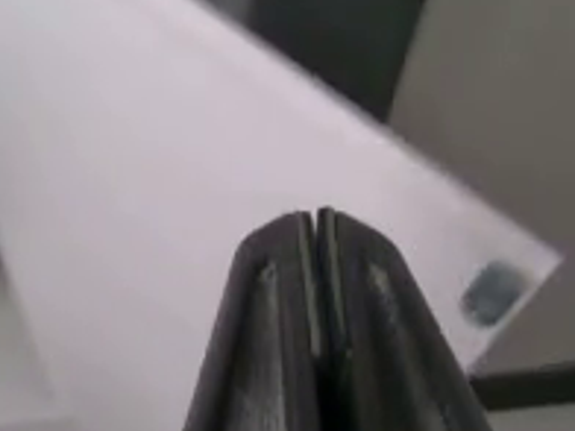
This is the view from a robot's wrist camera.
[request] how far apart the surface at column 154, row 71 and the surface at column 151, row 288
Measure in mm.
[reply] The vector from the surface at column 154, row 71 to the surface at column 151, row 288 has a length of 192 millimeters.
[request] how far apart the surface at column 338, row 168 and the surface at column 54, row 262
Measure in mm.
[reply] The vector from the surface at column 338, row 168 to the surface at column 54, row 262 has a length of 330 millimeters.
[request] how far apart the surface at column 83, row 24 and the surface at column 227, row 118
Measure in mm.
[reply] The vector from the surface at column 83, row 24 to the surface at column 227, row 118 has a length of 63 millimeters.
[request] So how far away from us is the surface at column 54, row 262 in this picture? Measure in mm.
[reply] The distance from the camera to the surface at column 54, row 262 is 577 millimeters.
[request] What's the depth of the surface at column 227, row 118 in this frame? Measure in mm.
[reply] Judging by eye, the surface at column 227, row 118 is 314 millimeters from the camera.
